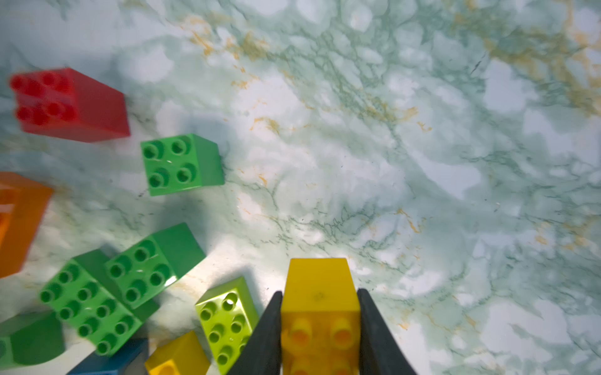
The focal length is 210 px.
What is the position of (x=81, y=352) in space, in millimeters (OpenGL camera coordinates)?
(-176, -120, -160)

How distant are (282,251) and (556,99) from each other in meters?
0.28

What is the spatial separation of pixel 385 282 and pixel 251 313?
111 mm

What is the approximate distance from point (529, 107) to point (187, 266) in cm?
30.7

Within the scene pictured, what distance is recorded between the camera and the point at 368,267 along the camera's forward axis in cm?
17.8

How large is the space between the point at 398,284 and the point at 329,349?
121mm

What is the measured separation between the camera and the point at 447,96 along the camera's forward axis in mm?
181

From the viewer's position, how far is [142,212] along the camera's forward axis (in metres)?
0.16

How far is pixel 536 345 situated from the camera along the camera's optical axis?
0.19 metres

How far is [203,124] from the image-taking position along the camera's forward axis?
0.17m

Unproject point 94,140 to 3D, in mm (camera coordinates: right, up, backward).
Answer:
(-164, 30, -157)

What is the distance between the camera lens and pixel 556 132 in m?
0.19

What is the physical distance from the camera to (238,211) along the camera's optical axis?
0.553ft

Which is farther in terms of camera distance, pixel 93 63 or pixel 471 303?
pixel 471 303

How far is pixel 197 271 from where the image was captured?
0.17 meters

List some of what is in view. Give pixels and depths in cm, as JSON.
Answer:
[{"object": "yellow brick", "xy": [317, 276], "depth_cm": 10.2}]

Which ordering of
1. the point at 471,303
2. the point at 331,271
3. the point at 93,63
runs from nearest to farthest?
the point at 331,271
the point at 93,63
the point at 471,303

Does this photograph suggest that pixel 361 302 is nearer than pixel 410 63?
Yes
